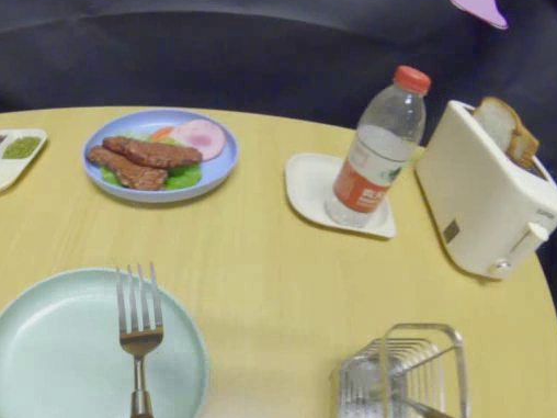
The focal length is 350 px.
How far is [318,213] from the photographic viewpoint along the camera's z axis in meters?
0.43

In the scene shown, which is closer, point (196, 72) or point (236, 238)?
point (236, 238)

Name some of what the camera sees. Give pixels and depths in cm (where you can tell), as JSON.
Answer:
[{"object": "wire holder", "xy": [402, 387]}, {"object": "fork", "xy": [138, 339]}, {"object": "food plate", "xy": [156, 191], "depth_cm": 36.9}, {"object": "pale plate", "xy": [52, 366], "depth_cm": 22.5}]

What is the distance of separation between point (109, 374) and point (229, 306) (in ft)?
0.43

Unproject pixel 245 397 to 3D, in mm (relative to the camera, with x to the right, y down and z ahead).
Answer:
(-18, 178, 257)

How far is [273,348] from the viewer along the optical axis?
297mm

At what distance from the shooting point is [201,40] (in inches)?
22.40

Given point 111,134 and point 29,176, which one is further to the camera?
point 111,134

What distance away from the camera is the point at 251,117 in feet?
1.92

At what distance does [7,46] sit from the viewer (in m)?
0.48

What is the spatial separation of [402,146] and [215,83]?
43.5 centimetres

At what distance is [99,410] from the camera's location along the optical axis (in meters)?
0.21

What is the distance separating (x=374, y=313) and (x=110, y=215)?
31.7 centimetres

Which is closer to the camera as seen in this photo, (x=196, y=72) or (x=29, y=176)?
(x=29, y=176)

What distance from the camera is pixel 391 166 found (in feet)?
1.14

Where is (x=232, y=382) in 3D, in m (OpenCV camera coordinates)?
(-0.030, 0.166, 0.264)

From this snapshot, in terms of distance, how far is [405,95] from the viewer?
0.982 ft

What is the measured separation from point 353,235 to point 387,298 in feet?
0.32
